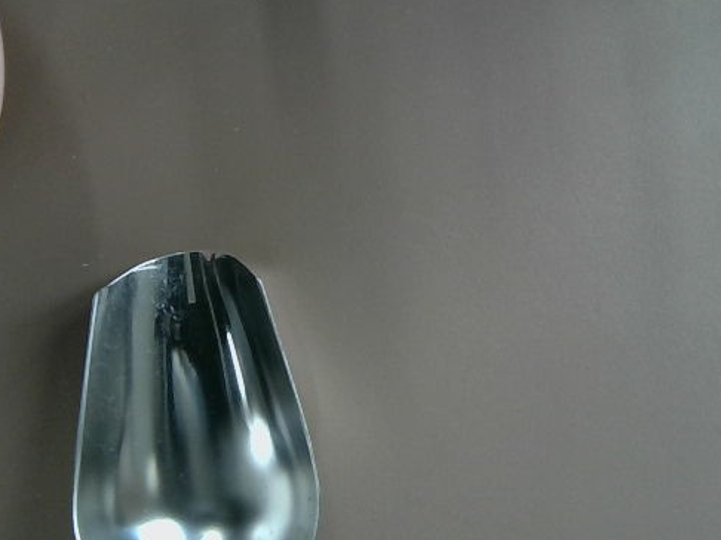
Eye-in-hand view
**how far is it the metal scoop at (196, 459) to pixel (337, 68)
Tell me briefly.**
Close to 0.174 m.

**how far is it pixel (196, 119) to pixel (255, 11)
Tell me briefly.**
Close to 0.052 m.

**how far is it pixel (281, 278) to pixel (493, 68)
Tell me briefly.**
Close to 0.128 m.

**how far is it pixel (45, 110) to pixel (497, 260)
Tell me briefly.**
Close to 0.205 m.

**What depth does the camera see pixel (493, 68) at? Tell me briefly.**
0.289 m, roughly.

